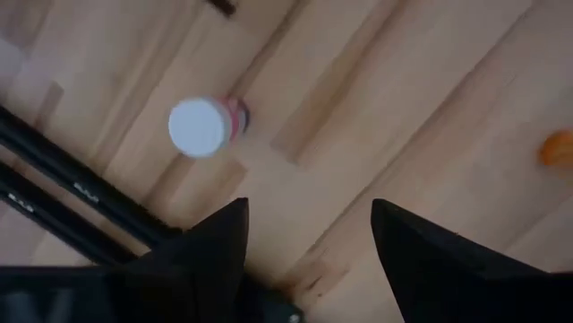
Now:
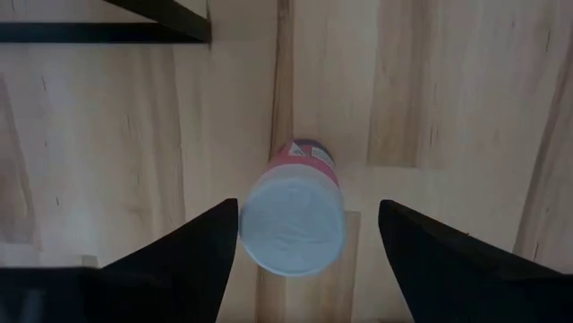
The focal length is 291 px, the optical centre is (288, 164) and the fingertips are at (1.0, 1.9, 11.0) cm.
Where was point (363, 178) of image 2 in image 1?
[262, 150]
